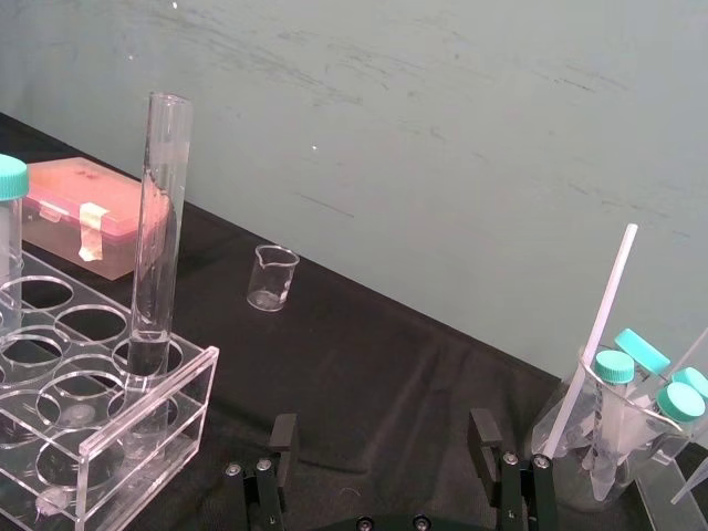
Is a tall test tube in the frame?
yes
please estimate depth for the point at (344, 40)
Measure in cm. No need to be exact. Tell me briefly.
68 cm from the camera.
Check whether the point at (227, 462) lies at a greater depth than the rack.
yes
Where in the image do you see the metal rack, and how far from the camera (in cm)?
I don't see a metal rack.
